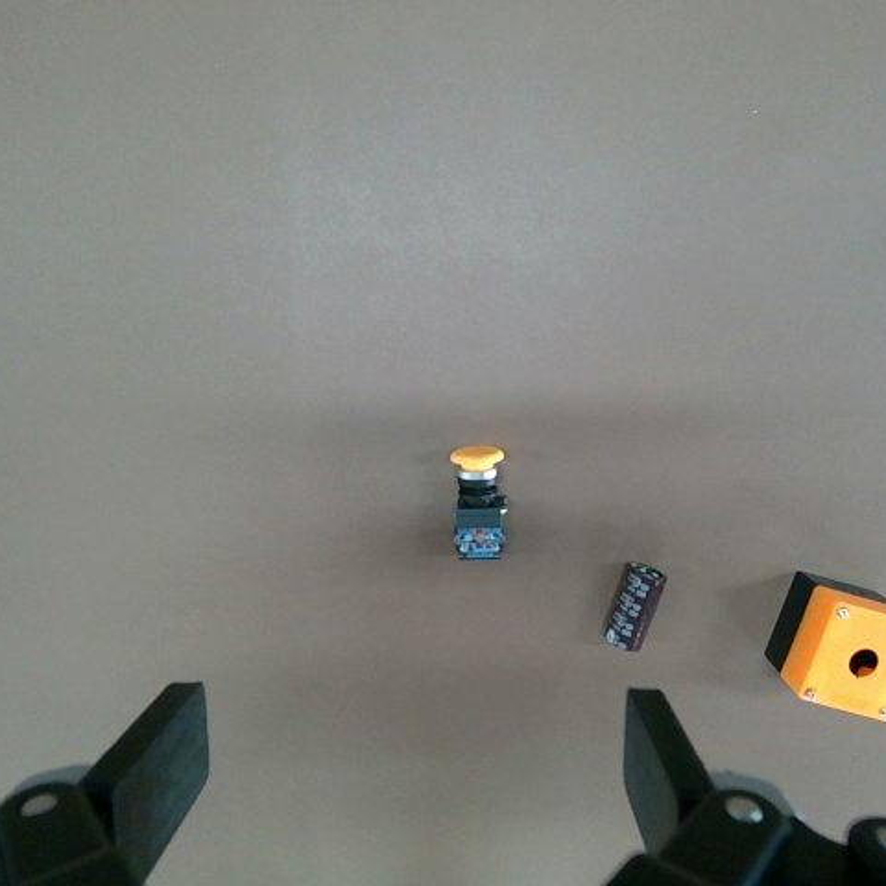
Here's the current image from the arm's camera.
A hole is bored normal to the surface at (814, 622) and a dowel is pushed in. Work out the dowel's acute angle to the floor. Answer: around 1°
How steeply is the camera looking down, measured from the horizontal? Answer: around 79°
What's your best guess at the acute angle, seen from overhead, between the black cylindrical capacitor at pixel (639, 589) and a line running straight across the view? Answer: around 71°
